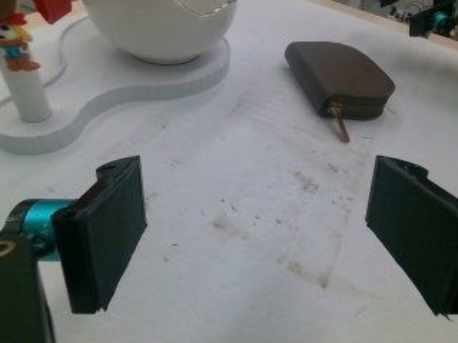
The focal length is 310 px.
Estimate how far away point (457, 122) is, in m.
0.324
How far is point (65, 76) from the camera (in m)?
0.256
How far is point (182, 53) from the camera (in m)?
0.271
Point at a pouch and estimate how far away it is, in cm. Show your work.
Pixel: (341, 79)
Endpoints: (296, 80), (391, 80)
Span in pixels = 391 - 296 = 95 px
Actual span ≈ 9.1 cm
Distance from the camera = focal length × actual span / span in pixels = 310 × 9.1 / 95 = 29.7 cm
